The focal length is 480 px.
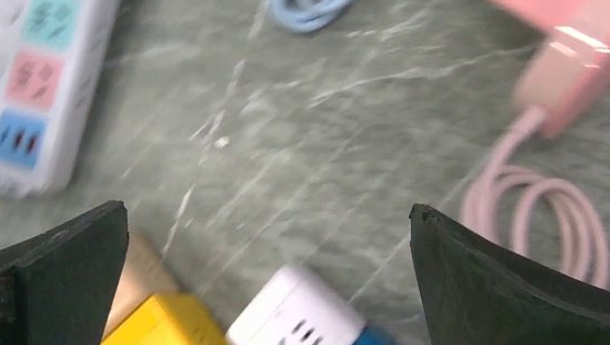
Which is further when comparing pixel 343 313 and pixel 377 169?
pixel 377 169

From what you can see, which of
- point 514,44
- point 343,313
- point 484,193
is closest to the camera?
point 343,313

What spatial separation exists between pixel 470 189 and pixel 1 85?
1.033 ft

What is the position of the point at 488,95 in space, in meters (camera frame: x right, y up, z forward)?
(0.126, 0.054, 0.331)

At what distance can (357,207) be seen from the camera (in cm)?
33.0

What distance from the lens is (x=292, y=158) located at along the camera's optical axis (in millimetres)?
335

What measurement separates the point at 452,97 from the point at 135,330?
0.251 metres

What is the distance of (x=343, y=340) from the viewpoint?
0.861ft

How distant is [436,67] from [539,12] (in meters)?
0.082

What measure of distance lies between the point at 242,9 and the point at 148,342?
23.3 centimetres

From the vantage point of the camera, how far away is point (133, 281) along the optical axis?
0.900ft

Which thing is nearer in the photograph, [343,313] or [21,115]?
[343,313]

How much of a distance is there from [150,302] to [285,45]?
7.68 inches

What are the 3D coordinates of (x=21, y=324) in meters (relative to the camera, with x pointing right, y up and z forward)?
(-0.054, -0.029, 0.089)

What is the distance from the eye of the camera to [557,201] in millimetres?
322

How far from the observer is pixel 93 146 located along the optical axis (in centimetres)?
34.4

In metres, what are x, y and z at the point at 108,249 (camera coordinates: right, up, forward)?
(-0.055, -0.022, 0.131)

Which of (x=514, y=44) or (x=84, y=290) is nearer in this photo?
(x=84, y=290)

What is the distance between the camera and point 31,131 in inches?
12.25

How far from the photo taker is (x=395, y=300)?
32.4cm

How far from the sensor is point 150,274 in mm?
297

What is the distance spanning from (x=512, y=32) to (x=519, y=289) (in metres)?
0.298

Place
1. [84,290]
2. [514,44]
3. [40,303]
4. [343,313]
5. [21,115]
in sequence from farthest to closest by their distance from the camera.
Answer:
[514,44] > [21,115] > [343,313] > [84,290] > [40,303]
